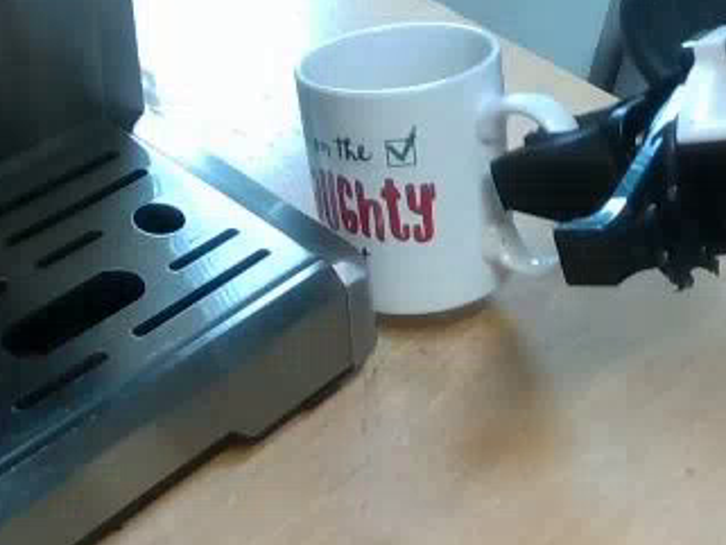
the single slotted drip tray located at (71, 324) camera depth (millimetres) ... 466
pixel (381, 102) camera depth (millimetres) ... 484
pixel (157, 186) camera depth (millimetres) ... 518
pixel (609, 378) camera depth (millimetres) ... 554
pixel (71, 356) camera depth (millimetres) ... 447
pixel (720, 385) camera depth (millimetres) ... 559
